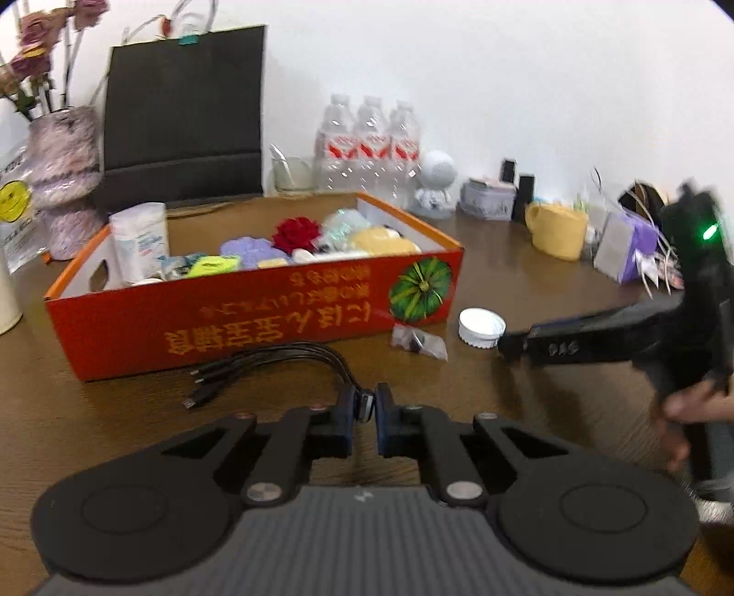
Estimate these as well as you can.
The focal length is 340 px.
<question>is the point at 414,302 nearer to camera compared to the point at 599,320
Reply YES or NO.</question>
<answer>NO.</answer>
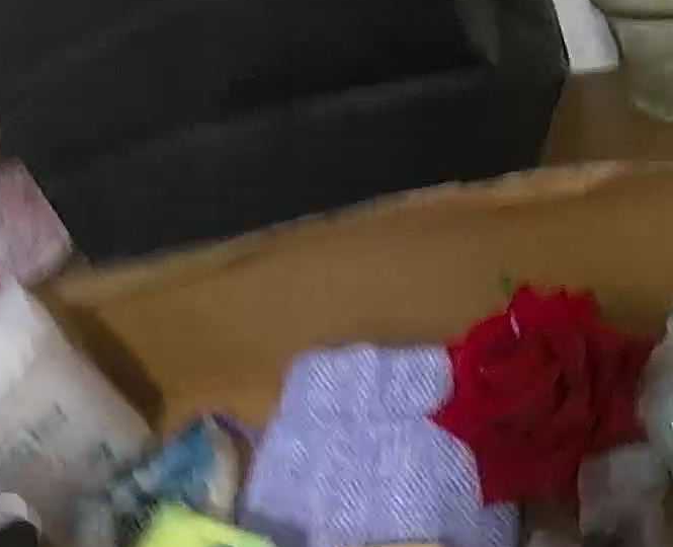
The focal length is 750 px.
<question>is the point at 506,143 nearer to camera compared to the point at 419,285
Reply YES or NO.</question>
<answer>NO.</answer>
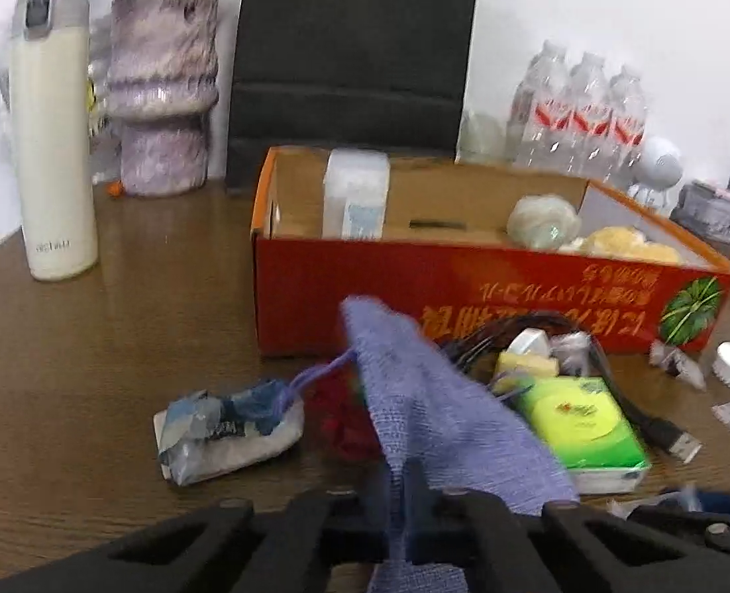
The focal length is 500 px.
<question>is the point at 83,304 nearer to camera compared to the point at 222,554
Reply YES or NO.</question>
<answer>NO.</answer>
